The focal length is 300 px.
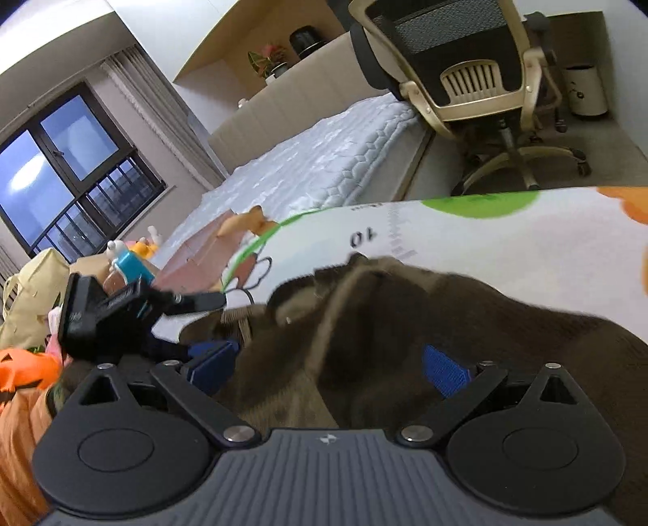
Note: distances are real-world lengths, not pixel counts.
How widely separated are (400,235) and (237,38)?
86.13 inches

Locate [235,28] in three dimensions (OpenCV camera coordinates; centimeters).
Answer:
(-59.3, -157.0, 135.4)

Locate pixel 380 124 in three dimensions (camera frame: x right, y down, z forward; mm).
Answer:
(141, -420, 745)

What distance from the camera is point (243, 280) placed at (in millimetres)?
416

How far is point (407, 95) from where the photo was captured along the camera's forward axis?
0.83 metres

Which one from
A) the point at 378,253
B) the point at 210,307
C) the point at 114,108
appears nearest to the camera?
the point at 210,307

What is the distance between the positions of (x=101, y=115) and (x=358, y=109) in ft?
8.21

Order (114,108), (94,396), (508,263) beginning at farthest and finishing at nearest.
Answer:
(114,108) → (508,263) → (94,396)

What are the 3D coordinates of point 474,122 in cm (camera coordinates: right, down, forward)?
(44.0, -47.0, 75.5)

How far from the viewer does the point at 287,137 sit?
154.9cm

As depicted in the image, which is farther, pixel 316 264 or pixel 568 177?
pixel 568 177

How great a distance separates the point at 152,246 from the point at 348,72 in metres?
1.63

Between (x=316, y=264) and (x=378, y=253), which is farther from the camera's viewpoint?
(x=316, y=264)

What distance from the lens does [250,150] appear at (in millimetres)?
1763

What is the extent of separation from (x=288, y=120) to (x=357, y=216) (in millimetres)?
1359

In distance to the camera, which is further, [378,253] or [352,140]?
[352,140]

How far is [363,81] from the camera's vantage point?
1.10 m

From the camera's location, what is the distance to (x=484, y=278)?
0.629 feet

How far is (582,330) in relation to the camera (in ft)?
0.41

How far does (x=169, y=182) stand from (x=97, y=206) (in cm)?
73.0

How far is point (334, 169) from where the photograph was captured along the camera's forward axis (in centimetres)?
62.5

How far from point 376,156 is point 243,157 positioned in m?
1.46

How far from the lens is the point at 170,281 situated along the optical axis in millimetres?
550
